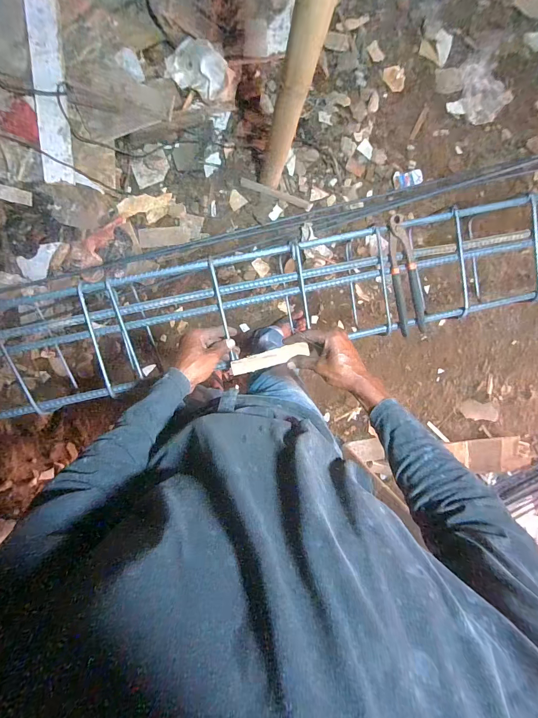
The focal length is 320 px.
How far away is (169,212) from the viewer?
51.37 inches

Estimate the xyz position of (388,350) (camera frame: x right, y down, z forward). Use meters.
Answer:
(0.508, -0.034, 1.363)

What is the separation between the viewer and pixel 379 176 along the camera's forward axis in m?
1.32

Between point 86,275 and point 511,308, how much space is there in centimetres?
176.4

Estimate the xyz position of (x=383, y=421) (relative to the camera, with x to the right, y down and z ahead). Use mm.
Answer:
(172, 94, 482)

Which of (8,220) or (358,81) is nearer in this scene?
(8,220)

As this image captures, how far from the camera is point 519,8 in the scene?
136.9cm

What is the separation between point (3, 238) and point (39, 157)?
32.8cm

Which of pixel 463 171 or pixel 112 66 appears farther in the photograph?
pixel 463 171

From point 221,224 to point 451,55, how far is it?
1170 millimetres

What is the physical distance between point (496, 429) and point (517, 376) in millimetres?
240

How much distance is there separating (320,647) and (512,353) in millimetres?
1566

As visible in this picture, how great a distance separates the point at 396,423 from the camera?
0.47m

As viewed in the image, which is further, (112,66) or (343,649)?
(112,66)

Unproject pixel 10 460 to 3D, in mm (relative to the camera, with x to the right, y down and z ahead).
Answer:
(-1081, 425, 1345)

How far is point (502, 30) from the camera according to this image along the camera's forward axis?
4.444ft

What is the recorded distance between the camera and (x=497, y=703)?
17.4 cm

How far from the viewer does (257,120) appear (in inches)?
51.70

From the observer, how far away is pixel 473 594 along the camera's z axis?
10.02 inches

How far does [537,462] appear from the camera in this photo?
136.1 centimetres

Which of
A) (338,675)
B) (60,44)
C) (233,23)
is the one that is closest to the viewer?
(338,675)

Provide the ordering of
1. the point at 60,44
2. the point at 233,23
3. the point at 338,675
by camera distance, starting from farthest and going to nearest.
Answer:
the point at 233,23
the point at 60,44
the point at 338,675

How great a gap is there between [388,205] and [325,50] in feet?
2.25
